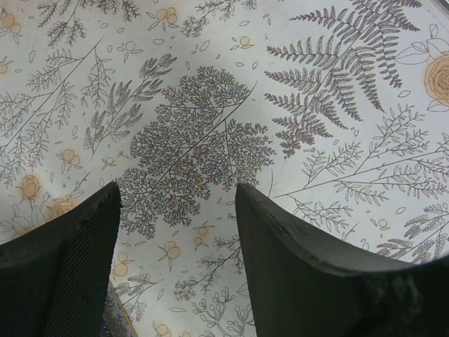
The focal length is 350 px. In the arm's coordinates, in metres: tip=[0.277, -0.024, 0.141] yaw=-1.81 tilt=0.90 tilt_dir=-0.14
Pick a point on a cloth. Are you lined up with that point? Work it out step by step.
Cloth: pixel (177, 194)
Spot straight below the gripper: (201, 174)
Gap right in the image ~ -0.020 m
Gap up in the image ~ -0.017 m
Image right, in the arm's axes = (cos(yaw), sin(yaw)) = (cos(-1.81), sin(-1.81)) = (-0.237, -0.972)
Image up, in the arm's axes = (-sin(yaw), cos(yaw)) = (0.972, -0.237)
Move = gap right * image right + gap up * image up = -0.020 * (-0.237, -0.972) + (-0.017) * (0.972, -0.237) = (-0.012, 0.023) m
Goal = tip + move = (0.277, -0.024) + (-0.012, 0.023) = (0.265, -0.001) m
Distance to move = sqrt((-0.012)**2 + 0.023**2) = 0.026 m
Lined up (within 0.02 m)? 0.026 >= 0.02, so no
